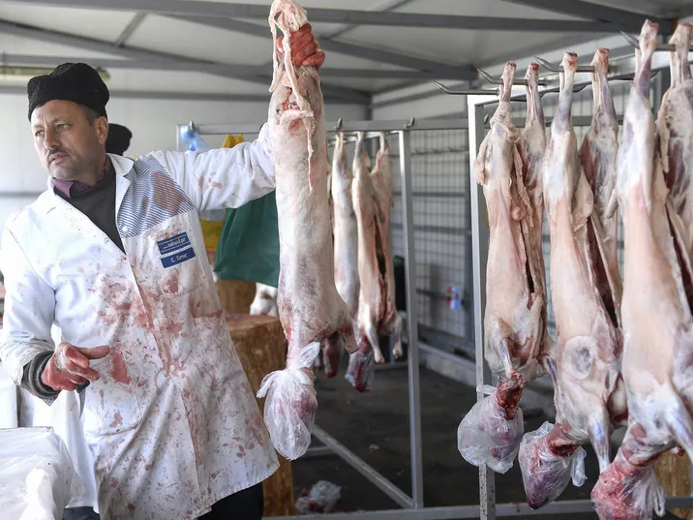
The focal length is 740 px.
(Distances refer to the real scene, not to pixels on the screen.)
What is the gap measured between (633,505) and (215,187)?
1730 mm

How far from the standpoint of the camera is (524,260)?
2223 millimetres

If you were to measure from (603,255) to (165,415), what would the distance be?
1.52 metres

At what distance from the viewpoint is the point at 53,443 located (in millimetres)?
2303

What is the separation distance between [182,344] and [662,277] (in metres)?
1.58

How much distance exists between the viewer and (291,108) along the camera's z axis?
7.35 ft

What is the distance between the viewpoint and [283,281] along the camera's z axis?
2.32m

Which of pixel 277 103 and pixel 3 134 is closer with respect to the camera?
pixel 277 103

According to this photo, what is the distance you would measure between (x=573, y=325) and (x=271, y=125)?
1080 millimetres

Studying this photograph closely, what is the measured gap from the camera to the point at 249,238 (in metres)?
3.71

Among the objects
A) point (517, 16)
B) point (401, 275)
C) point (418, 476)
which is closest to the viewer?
point (418, 476)

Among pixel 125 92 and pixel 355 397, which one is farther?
pixel 125 92

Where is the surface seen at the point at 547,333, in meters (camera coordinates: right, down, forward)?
(0.61, 0.22, 2.26)

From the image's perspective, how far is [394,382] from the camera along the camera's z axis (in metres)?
8.09

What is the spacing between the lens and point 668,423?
1.58 m

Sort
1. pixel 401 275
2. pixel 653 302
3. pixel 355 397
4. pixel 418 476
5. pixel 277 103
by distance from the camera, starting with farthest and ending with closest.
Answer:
pixel 401 275 → pixel 355 397 → pixel 418 476 → pixel 277 103 → pixel 653 302

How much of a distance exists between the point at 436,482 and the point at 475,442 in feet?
10.6

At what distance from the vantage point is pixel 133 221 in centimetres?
254

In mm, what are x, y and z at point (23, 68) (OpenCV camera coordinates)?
(-3807, -2261, 8725)

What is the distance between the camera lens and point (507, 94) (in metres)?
2.16

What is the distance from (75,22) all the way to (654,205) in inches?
327

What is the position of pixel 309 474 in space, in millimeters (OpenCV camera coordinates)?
(-274, 1580, 5474)

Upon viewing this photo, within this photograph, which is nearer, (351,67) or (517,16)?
(517,16)
